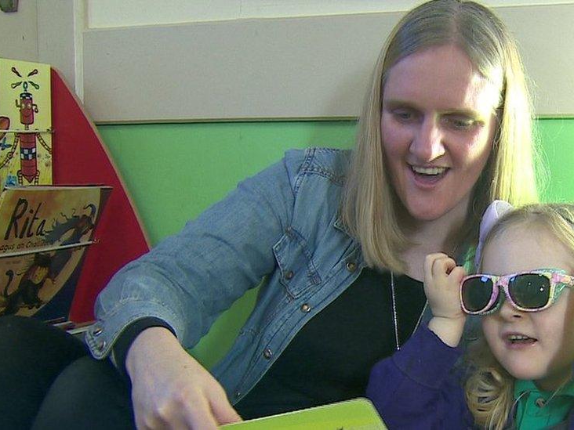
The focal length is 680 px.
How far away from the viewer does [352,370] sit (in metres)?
0.93

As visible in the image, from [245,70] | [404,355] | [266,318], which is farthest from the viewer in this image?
[245,70]

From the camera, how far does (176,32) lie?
1243 millimetres

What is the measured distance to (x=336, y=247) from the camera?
98 centimetres

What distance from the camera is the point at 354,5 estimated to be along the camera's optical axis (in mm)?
1136

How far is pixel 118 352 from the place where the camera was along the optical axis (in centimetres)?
76

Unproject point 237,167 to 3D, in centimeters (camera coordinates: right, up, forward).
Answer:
(-9, 9, 124)

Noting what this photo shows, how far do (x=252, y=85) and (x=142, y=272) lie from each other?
0.48 m

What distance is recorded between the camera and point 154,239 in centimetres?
130

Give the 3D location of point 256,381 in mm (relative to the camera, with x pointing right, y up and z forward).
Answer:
(-43, -240, 978)

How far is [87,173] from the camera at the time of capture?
1.29 meters

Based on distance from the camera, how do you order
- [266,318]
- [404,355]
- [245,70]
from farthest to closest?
[245,70], [266,318], [404,355]

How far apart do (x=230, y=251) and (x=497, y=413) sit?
1.32 feet

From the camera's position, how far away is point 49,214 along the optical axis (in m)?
1.09

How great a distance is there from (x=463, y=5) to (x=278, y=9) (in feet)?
1.26

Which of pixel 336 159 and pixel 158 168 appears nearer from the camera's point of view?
pixel 336 159

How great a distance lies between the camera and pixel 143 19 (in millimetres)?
1297

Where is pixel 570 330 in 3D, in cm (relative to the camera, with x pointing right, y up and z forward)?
(32, -13, 75)

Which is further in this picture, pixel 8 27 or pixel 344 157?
pixel 8 27

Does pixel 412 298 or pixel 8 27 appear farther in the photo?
pixel 8 27

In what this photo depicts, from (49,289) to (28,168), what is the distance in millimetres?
238

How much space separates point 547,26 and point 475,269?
0.42 m

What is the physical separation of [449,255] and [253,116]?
17.2 inches
